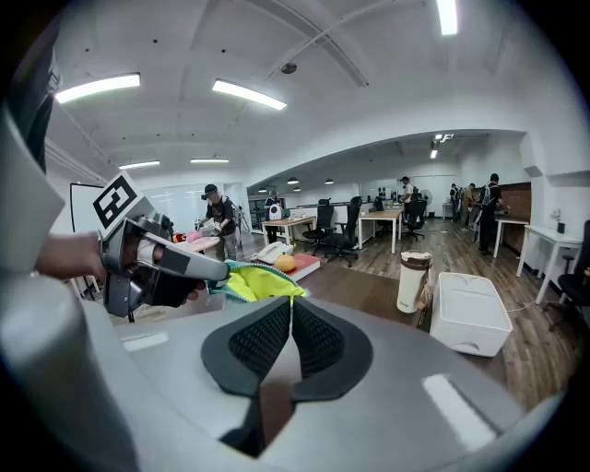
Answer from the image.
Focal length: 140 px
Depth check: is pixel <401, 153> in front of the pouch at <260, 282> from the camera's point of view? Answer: no
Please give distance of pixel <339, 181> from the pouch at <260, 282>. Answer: Looks like 575 cm.
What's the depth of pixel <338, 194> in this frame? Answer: Looks like 527 cm.
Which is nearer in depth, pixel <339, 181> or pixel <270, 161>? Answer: I'd say pixel <270, 161>.
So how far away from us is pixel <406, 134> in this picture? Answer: 168 cm or so.
